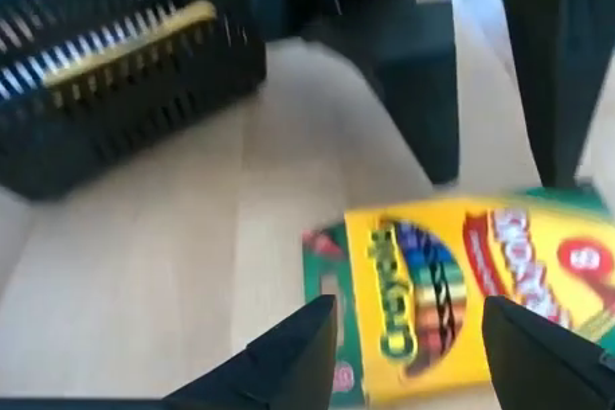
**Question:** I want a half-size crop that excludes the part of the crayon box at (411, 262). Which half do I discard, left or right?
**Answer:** Right

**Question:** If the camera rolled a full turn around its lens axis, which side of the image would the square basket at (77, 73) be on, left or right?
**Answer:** Left

